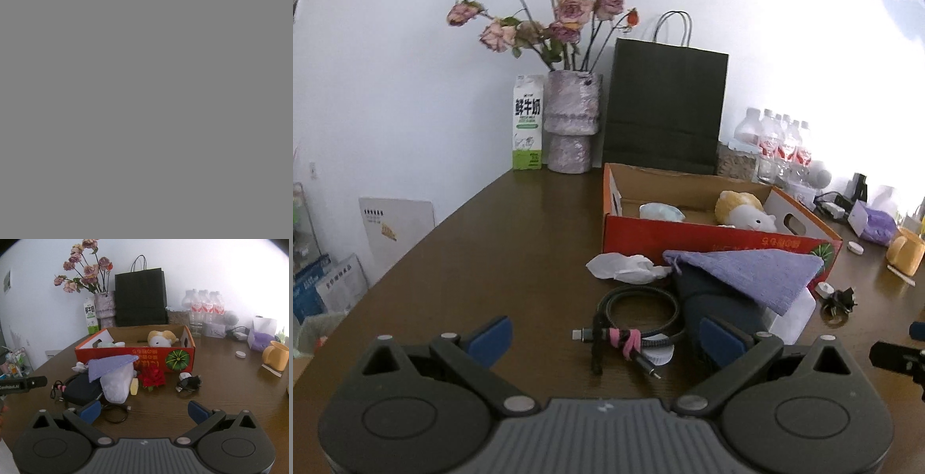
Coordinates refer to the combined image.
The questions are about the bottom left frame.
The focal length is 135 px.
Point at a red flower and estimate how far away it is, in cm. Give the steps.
Pixel: (152, 377)
Edges: (140, 380), (163, 372)
Span in pixels = √((163 - 140)² + (380 - 372)²) = 24 px
True span ≈ 5.3 cm
Distance = focal length × true span / span in pixels = 135 × 5.3 / 24 = 29.8 cm
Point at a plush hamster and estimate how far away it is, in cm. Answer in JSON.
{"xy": [160, 339], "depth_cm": 41.4}
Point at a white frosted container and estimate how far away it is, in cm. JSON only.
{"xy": [117, 385], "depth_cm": 23.7}
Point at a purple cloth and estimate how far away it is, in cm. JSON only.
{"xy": [110, 366], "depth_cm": 23.8}
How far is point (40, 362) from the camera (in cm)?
127.1
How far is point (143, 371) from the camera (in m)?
0.300
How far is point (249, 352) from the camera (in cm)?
41.6
